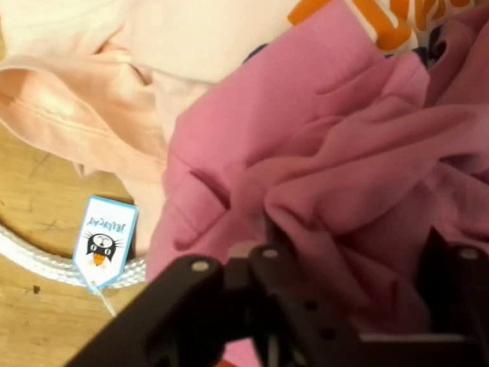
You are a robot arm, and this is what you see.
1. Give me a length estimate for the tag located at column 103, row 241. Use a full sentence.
In the real world, the longest dimension of the tag located at column 103, row 241 is about 55 millimetres.
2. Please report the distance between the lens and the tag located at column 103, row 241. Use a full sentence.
By my estimate, the tag located at column 103, row 241 is 274 millimetres from the camera.
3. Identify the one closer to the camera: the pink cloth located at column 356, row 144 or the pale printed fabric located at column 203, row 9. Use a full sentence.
When the pink cloth located at column 356, row 144 and the pale printed fabric located at column 203, row 9 are compared by distance to the camera, the closer is the pink cloth.
